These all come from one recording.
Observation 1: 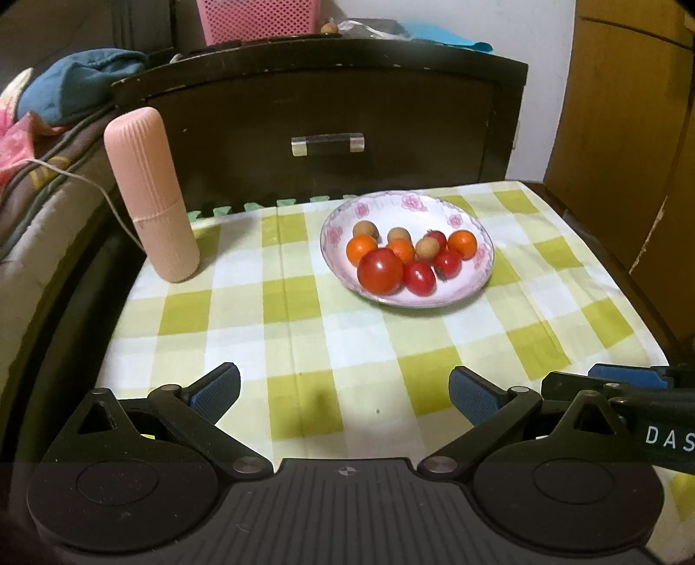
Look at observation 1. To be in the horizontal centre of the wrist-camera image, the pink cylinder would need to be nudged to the right.
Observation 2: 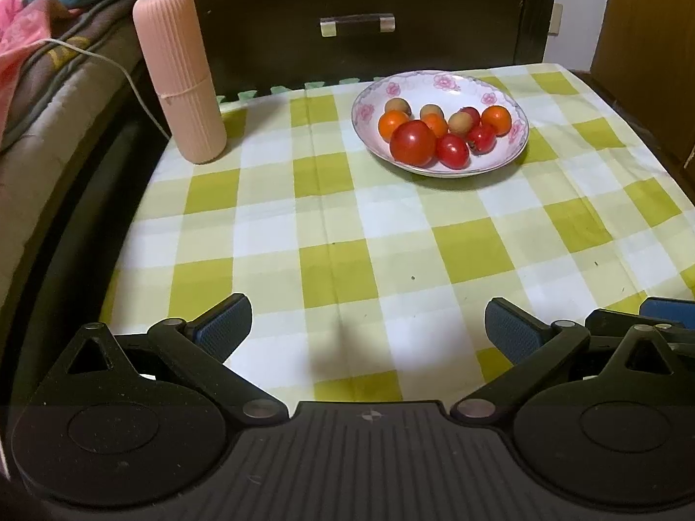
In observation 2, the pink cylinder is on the left.
